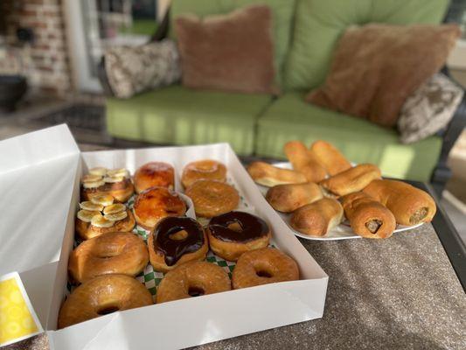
The longest side of the tan throw pillow at <383, 67> is approximately 0.5 m.
The longest side of the green seat cushion at <344, 138> is approximately 0.5 m.
Going straight from the tan throw pillow at <383, 67> to the patterned throw pillow at <142, 67> covers 0.8 m.
